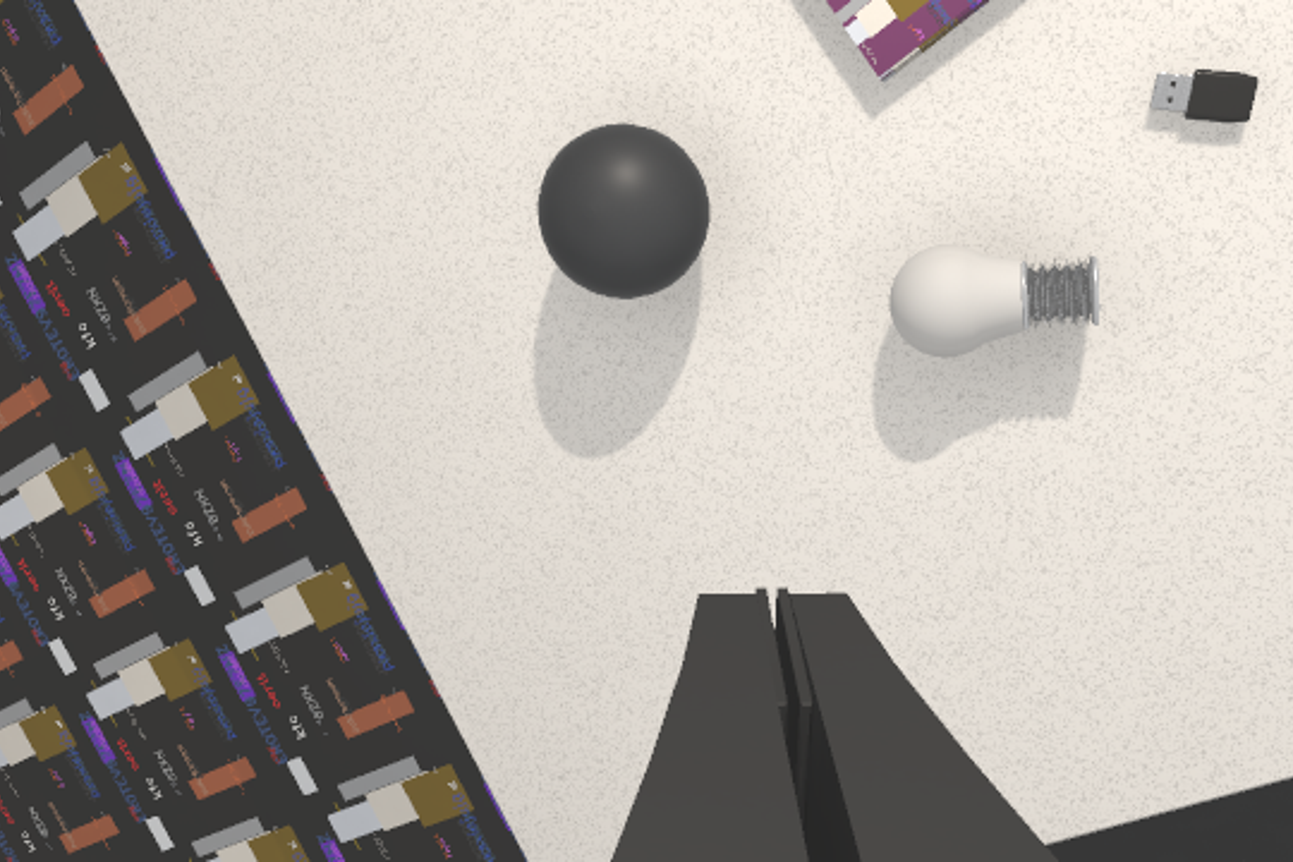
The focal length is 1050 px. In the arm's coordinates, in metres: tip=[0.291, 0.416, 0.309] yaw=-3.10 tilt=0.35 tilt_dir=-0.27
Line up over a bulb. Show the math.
Bulb: pixel (985, 298)
Going straight down, the gripper lands at: (965, 324)
Error right in the picture: about 0.005 m
Error up in the picture: about 0.010 m
Picture right, in the arm's axes = (cos(yaw), sin(yaw)) = (cos(-3.10), sin(-3.10)) = (-0.999, -0.042)
Picture up, in the arm's axes = (-sin(yaw), cos(yaw)) = (0.042, -0.999)
Move = error right * picture right + error up * picture up = 0.005 * (-0.999, -0.042) + 0.010 * (0.042, -0.999) = (-0.005, -0.010) m
New position = tip + move = (0.291, 0.416) + (-0.005, -0.010) = (0.286, 0.406) m
Length of the move = sqrt((-0.005)^2 + (-0.010)^2) = 0.011 m
Lined up before moving (within 0.02 m)? 0.011 < 0.02, so yes
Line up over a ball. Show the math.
Ball: pixel (623, 211)
Going straight down, the gripper lands at: (965, 324)
Error right in the picture: about -0.121 m
Error up in the picture: about 0.037 m
Picture right, in the arm's axes = (cos(yaw), sin(yaw)) = (cos(-3.10), sin(-3.10)) = (-0.999, -0.042)
Picture up, in the arm's axes = (-sin(yaw), cos(yaw)) = (0.042, -0.999)
Move = error right * picture right + error up * picture up = -0.121 * (-0.999, -0.042) + 0.037 * (0.042, -0.999) = (0.122, -0.032) m
New position = tip + move = (0.291, 0.416) + (0.122, -0.032) = (0.413, 0.384) m
Length of the move = sqrt(0.122^2 + (-0.032)^2) = 0.126 m
Lined up before moving (within 0.02 m)? 0.126 >= 0.02, so no
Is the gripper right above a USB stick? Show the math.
USB stick: pixel (1207, 94)
Going straight down, the gripper lands at: (965, 324)
Error right in the picture: about 0.074 m
Error up in the picture: about 0.081 m
Picture right, in the arm's axes = (cos(yaw), sin(yaw)) = (cos(-3.10), sin(-3.10)) = (-0.999, -0.042)
Picture up, in the arm's axes = (-sin(yaw), cos(yaw)) = (0.042, -0.999)
Move = error right * picture right + error up * picture up = 0.074 * (-0.999, -0.042) + 0.081 * (0.042, -0.999) = (-0.071, -0.084) m
New position = tip + move = (0.291, 0.416) + (-0.071, -0.084) = (0.220, 0.332) m
Length of the move = sqrt((-0.071)^2 + (-0.084)^2) = 0.110 m
Lined up (within 0.02 m)? 0.110 >= 0.02, so no
